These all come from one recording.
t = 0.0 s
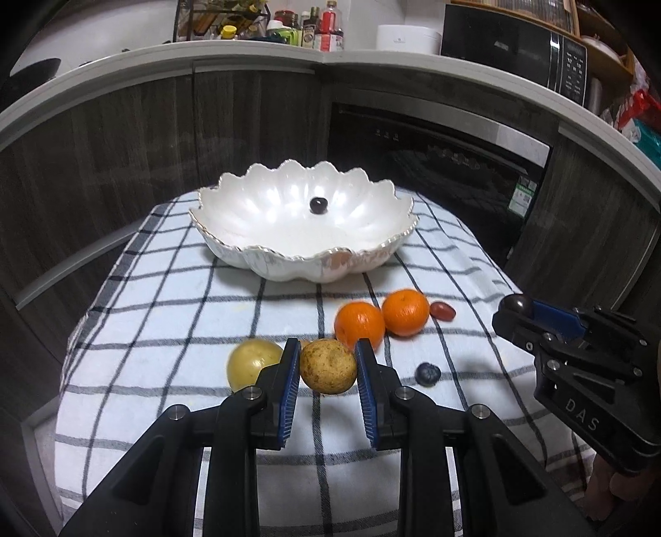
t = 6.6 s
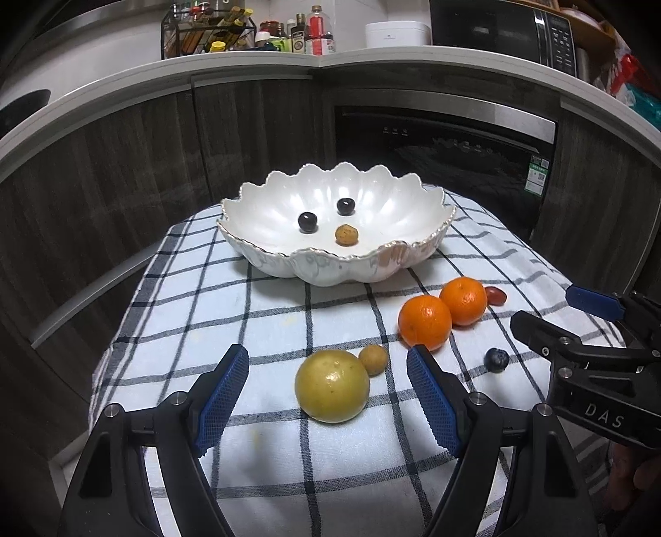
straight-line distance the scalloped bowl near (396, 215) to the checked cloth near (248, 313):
25.3 cm
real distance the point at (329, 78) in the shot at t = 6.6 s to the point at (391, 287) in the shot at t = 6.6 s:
67.8 cm
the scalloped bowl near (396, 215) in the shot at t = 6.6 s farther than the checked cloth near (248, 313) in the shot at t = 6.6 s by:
12.4 cm
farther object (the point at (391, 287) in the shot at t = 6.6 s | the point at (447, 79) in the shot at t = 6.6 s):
The point at (447, 79) in the shot at t = 6.6 s
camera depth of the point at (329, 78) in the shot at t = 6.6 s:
57.0 cm
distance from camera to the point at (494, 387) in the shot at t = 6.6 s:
15.5 cm
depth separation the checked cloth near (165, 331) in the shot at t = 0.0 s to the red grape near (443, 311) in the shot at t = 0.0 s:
3.9 cm
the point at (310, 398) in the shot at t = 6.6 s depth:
13.5 cm
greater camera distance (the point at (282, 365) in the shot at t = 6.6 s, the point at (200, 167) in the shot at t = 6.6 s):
The point at (200, 167) in the shot at t = 6.6 s
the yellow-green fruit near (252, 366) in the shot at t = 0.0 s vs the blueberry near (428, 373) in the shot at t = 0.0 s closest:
The yellow-green fruit
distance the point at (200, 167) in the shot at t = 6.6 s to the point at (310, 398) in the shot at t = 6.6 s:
54.1 cm
